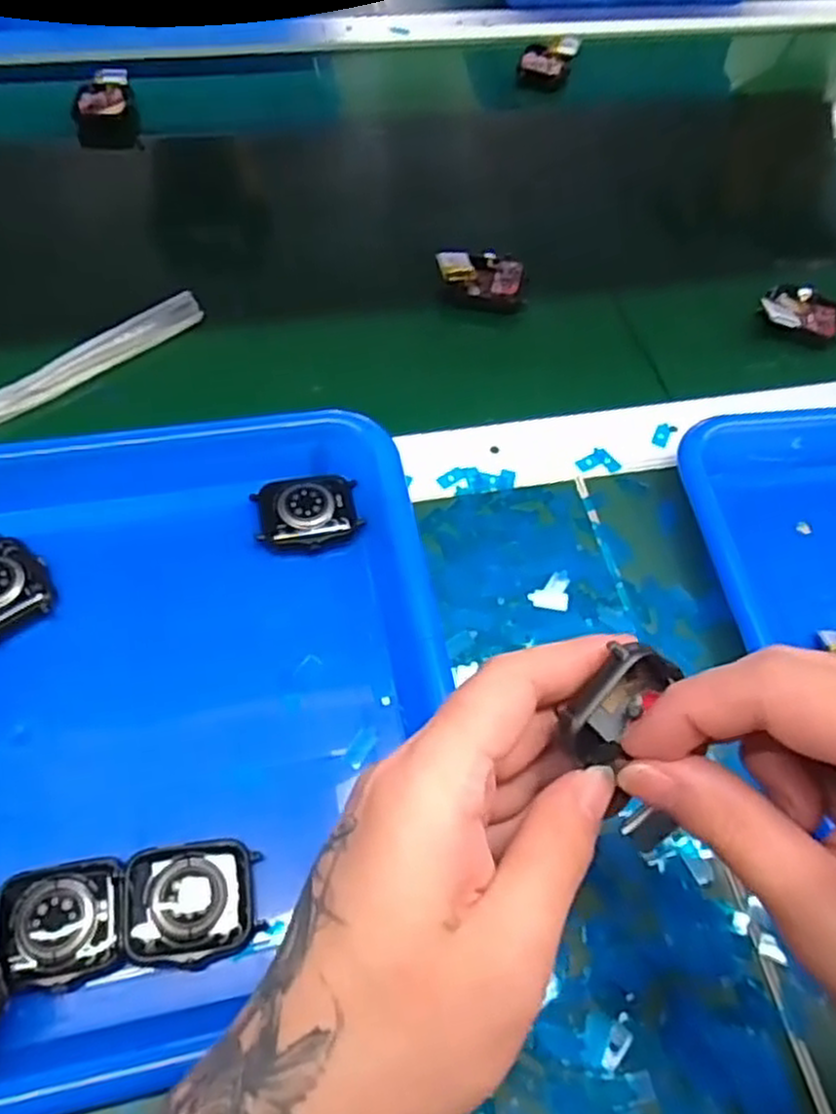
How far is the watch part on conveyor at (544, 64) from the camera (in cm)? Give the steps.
Edge pixels: (520, 57), (576, 57)
Actual span ≈ 4.4 cm
Apparent span = 576 - 520 = 56 px
Focal length ≈ 770 px
Depth = focal length × actual span / apparent span = 770 × 4.4 / 56 = 60.5 cm
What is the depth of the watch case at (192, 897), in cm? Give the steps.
Edge pixels: (123, 904), (255, 904)
Actual span ≈ 4.5 cm
Apparent span = 255 - 123 = 132 px
Depth = focal length × actual span / apparent span = 770 × 4.5 / 132 = 26.2 cm
